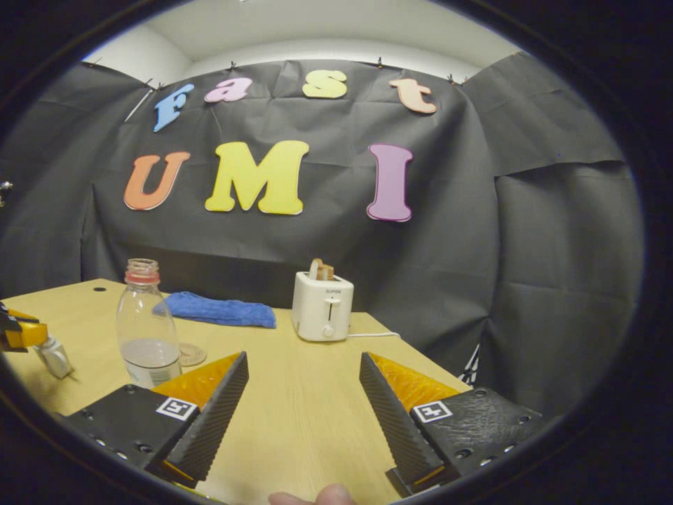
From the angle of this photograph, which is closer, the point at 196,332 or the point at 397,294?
the point at 196,332

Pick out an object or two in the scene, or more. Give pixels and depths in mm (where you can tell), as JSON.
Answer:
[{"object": "bottle", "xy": [146, 322], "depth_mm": 137}, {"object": "pale lid", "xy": [193, 355]}]

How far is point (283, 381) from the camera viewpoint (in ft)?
1.048

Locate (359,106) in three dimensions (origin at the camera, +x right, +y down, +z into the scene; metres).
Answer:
(0.124, -0.691, 0.782)

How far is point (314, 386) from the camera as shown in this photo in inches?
12.59

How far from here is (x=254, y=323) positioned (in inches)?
22.61

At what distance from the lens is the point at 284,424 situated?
0.207 metres

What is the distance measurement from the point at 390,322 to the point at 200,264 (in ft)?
2.425

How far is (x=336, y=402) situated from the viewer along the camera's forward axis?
282 mm

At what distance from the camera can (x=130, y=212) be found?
2.087 ft

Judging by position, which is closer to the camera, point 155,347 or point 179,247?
point 155,347

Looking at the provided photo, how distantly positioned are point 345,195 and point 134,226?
83.0 cm

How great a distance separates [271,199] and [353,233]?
31.5cm

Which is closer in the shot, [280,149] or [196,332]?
[196,332]

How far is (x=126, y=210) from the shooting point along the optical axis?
0.626 m

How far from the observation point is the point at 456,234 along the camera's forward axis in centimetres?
78.5

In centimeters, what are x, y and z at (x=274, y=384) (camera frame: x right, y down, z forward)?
(-9.4, 24.0, 30.7)

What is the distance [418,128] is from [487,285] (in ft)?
2.474
